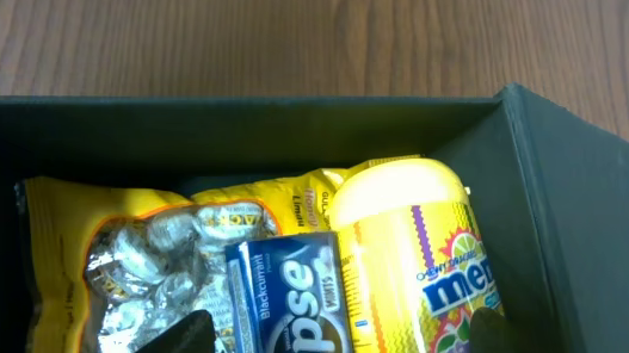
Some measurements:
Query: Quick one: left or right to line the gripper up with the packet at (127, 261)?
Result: left
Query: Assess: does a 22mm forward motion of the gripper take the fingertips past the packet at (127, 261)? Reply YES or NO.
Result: NO
